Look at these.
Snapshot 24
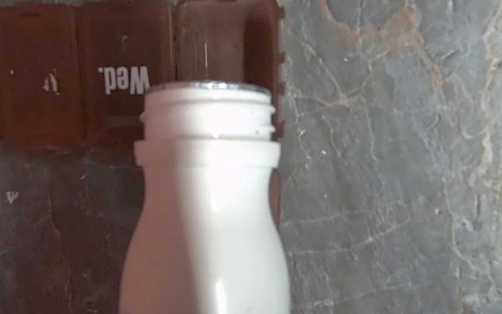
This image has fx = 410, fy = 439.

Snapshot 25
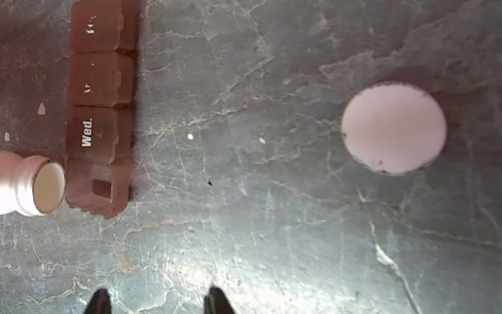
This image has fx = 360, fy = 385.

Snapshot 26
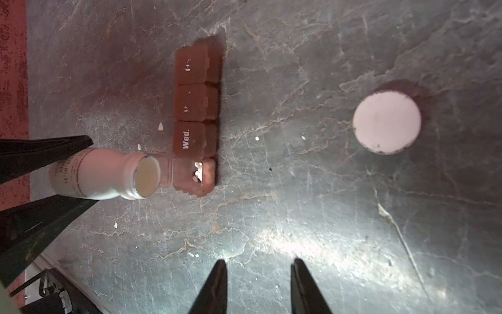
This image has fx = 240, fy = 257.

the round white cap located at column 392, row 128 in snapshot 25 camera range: 0.148 metres
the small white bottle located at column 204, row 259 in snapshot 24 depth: 0.071 metres
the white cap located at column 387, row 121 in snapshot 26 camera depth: 0.123 metres
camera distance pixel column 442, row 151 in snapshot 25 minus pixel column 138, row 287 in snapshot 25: -0.056 metres
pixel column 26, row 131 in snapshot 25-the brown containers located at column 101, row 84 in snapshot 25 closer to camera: The brown containers located at column 101, row 84 in snapshot 25
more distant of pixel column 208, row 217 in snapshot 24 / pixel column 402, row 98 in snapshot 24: Pixel column 402, row 98 in snapshot 24
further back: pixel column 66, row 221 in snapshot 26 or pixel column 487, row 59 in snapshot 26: Pixel column 66, row 221 in snapshot 26
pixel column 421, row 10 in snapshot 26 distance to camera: 0.118 metres
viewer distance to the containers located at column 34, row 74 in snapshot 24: 0.113 metres
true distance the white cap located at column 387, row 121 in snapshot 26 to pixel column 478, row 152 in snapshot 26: 0.042 metres
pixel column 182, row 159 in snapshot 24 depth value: 0.073 metres
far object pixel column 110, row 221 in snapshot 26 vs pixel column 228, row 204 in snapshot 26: Pixel column 110, row 221 in snapshot 26
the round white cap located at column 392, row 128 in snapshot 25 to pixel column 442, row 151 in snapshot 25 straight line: 0.020 metres
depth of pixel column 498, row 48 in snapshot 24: 0.118 metres
